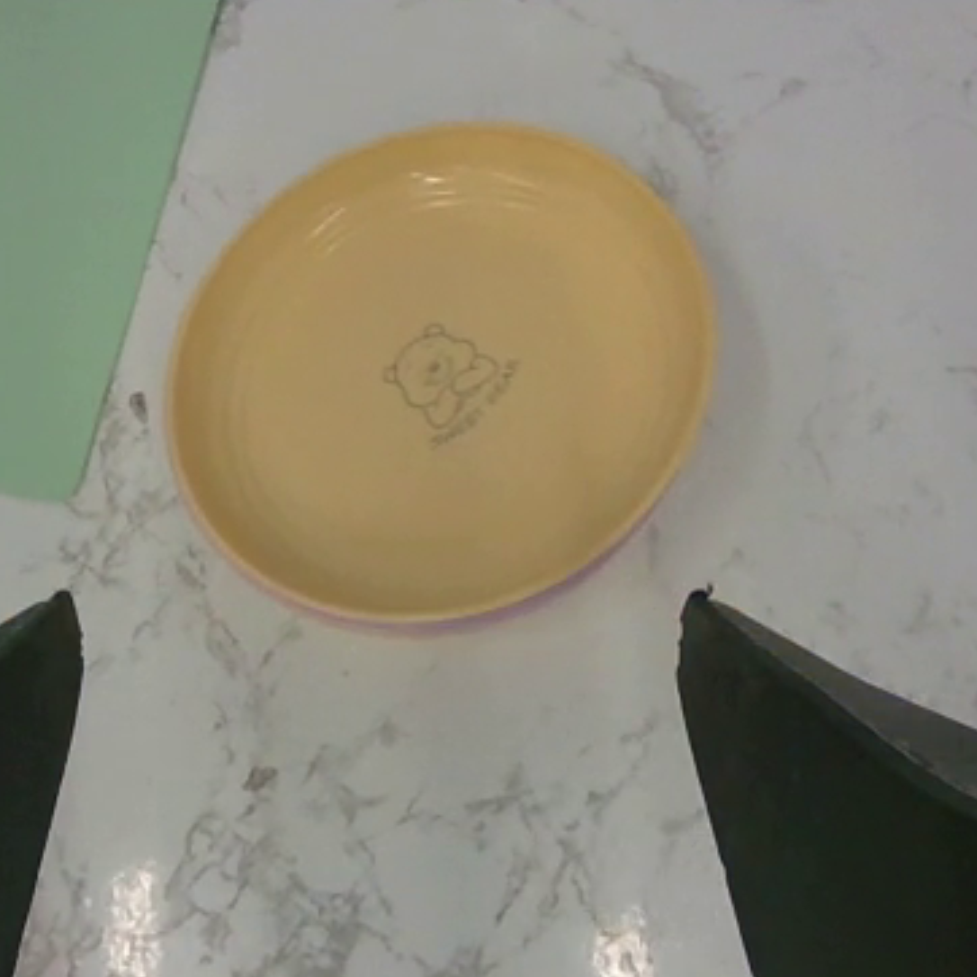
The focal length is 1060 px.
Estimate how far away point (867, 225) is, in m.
0.429
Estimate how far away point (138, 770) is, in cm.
39.4
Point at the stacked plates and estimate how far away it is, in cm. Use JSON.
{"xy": [446, 371], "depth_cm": 42.2}
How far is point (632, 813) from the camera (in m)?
0.368
